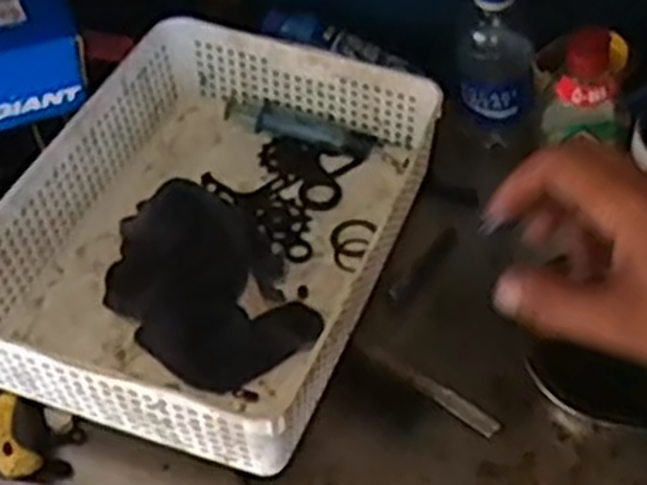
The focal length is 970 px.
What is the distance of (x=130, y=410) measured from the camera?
602mm

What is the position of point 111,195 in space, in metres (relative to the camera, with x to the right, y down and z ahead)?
(-0.164, -0.036, 0.773)

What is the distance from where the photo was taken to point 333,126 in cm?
80.0

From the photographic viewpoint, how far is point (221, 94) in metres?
0.830

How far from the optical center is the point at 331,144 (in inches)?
31.47

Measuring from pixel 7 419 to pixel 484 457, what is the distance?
1.031 ft

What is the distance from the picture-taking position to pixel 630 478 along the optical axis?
2.042ft

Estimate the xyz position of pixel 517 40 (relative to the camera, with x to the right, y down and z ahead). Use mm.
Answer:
(152, -159, 756)

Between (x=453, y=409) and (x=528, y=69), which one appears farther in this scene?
(x=528, y=69)

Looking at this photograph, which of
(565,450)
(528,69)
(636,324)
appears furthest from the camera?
(528,69)

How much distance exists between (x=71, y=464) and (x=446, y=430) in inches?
10.03

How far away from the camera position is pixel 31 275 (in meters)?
0.708

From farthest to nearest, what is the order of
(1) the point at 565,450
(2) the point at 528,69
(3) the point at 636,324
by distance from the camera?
(2) the point at 528,69
(1) the point at 565,450
(3) the point at 636,324

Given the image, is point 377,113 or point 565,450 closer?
point 565,450

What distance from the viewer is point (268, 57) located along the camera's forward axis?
30.87 inches

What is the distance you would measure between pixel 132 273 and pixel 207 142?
0.562 ft

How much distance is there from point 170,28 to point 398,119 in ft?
0.645

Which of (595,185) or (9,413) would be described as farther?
(9,413)

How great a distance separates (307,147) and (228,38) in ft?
0.351

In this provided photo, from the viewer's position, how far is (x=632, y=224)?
1.331 feet

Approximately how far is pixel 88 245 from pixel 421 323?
25.7 cm

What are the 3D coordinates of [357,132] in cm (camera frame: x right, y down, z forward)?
(2.8, -9.1, 80.1)

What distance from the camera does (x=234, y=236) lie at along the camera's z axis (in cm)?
70.0
